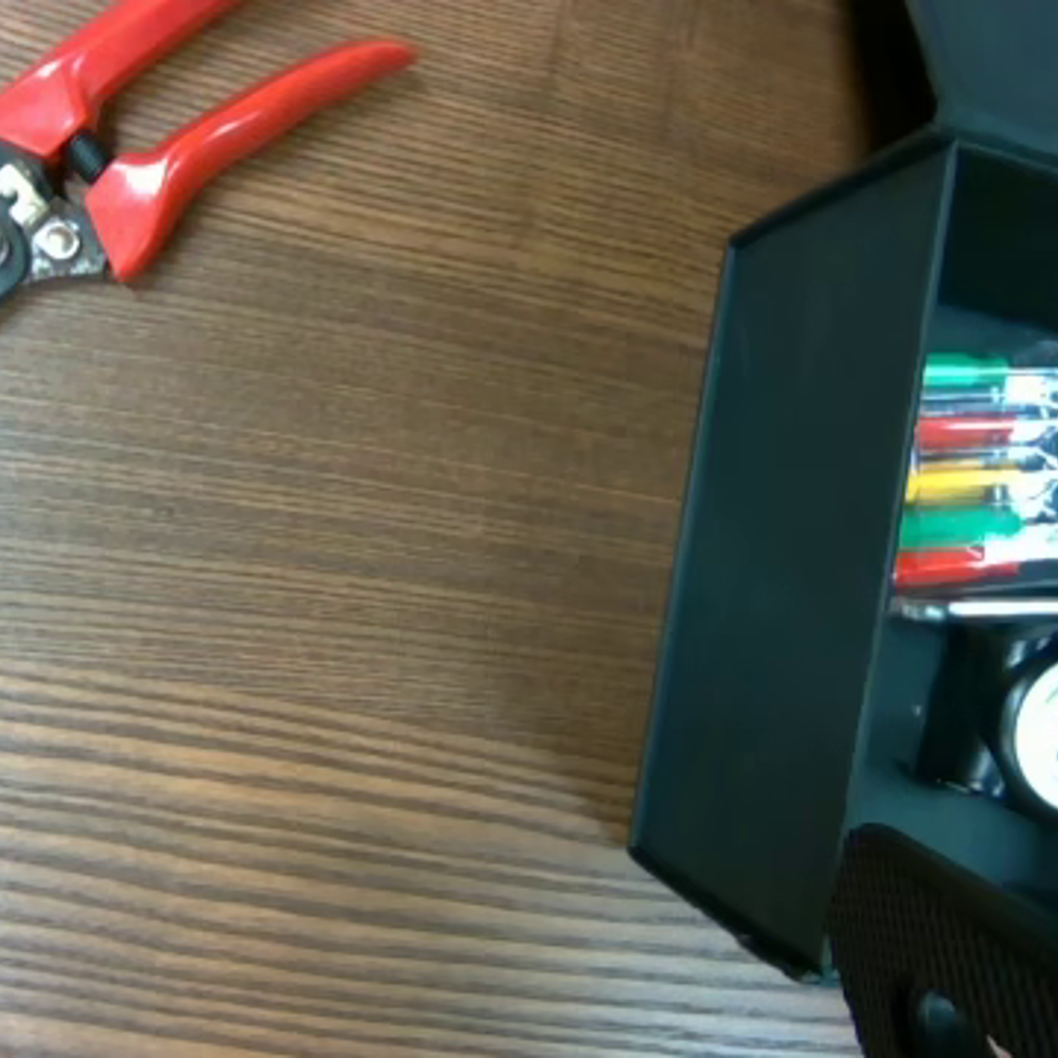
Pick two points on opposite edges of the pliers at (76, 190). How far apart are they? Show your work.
Physical span: about 5.1 cm
Edges: (1, 93), (140, 272)
Span in the image = sqrt((140 - 1)^2 + (272 - 93)^2) = 227 px
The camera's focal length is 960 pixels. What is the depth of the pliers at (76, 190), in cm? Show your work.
Distance from the camera = focal length * physical span / span in the image = 960 * 5.1 / 227 = 21.6 cm
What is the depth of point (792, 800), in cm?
20.9
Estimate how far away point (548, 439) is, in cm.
26.5
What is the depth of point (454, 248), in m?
0.259
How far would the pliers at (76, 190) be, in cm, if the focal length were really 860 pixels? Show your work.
Distance from the camera = focal length * physical span / span in the image = 860 * 5.1 / 227 = 19.3 cm
